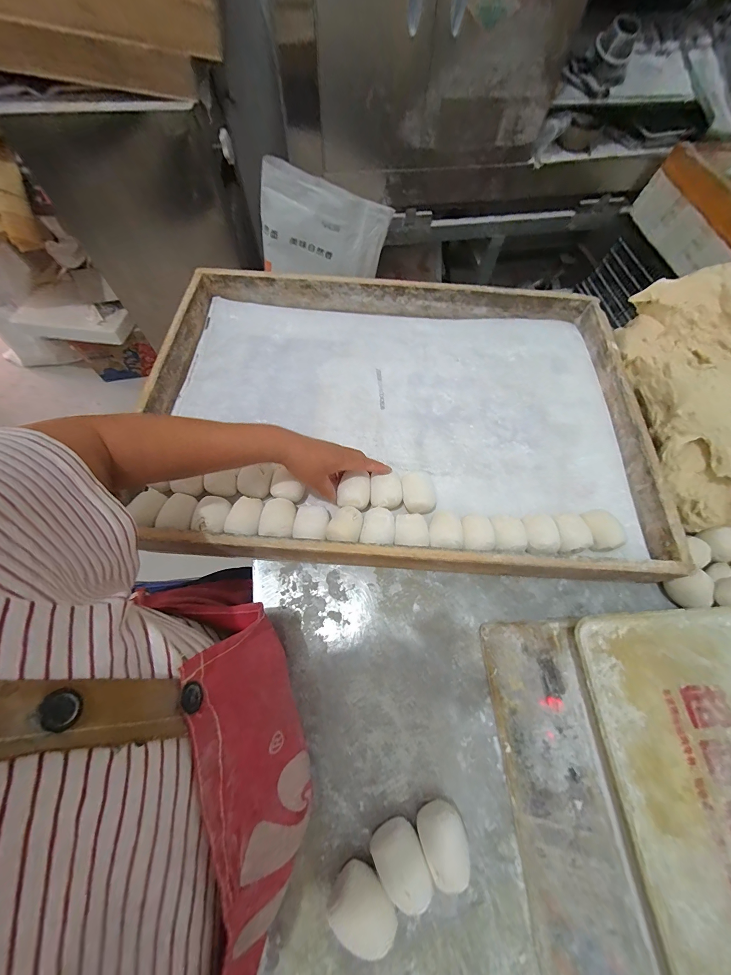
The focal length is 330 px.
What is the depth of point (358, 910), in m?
0.31
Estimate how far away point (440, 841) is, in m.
0.33
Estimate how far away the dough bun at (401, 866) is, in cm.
34.3
